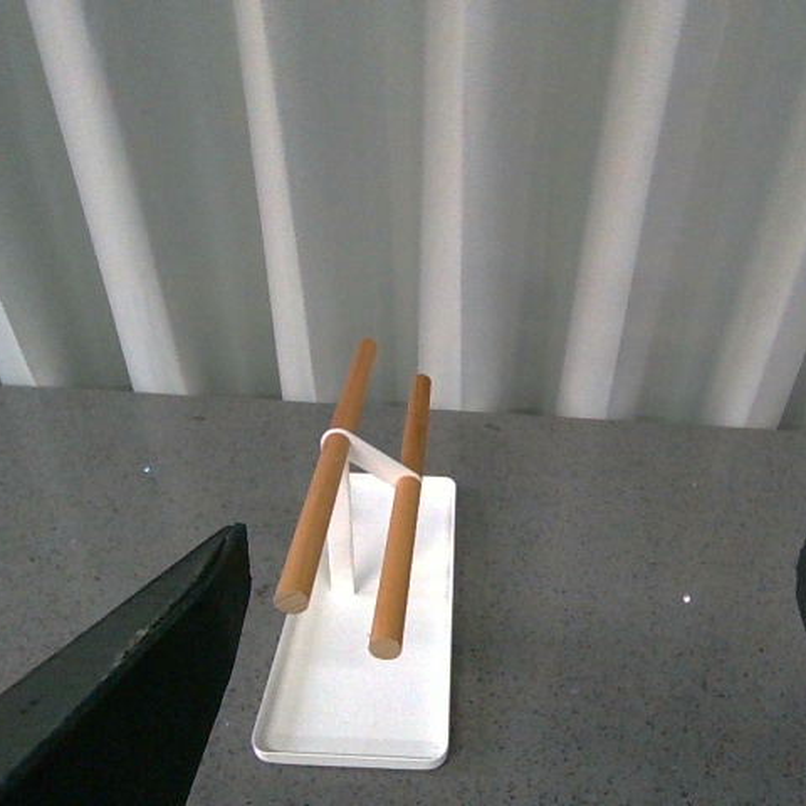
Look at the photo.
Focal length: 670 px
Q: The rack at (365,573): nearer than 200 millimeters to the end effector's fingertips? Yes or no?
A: no
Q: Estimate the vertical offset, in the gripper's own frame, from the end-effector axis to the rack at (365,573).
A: down 266 millimeters
